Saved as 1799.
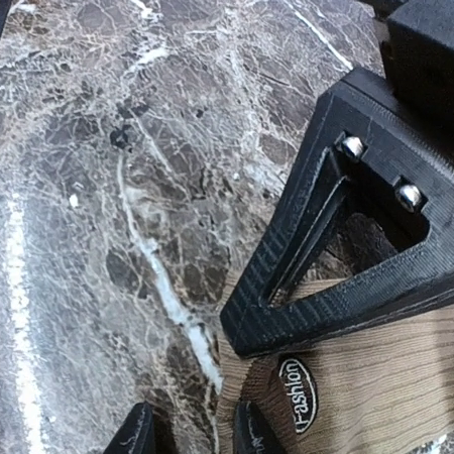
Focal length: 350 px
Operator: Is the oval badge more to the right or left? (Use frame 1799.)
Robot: right
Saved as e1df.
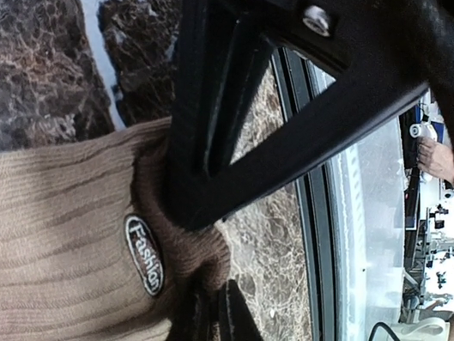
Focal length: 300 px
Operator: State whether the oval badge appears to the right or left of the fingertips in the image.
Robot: left
